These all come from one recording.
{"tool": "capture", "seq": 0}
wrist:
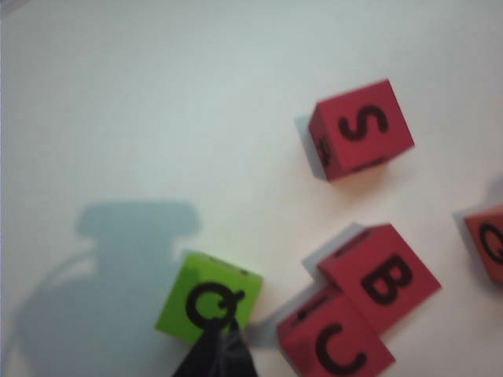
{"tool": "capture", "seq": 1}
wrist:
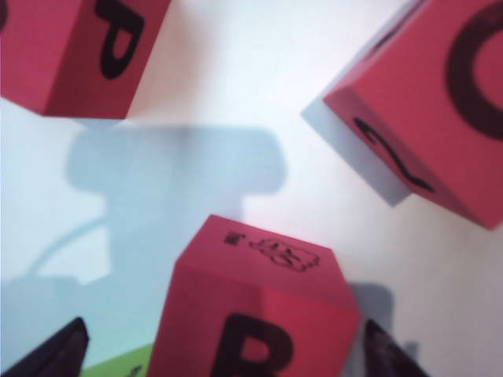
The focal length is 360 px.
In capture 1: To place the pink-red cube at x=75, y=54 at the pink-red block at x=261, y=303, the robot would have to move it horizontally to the right in the image.
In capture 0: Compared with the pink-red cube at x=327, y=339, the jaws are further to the left in the image.
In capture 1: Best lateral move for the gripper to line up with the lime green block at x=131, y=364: left.
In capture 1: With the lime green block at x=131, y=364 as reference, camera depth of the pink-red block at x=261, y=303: closer.
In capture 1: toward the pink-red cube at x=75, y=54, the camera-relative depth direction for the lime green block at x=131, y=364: closer
